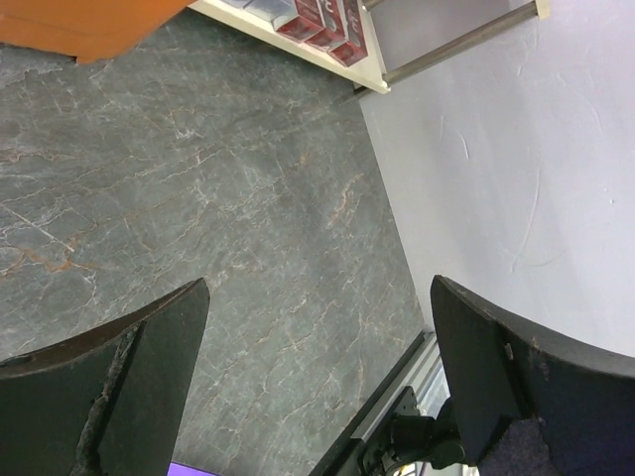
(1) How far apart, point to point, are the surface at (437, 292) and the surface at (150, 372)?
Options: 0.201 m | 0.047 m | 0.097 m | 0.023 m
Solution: 0.097 m
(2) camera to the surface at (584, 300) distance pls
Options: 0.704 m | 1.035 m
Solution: 0.704 m
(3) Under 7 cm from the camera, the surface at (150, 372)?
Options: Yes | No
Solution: No
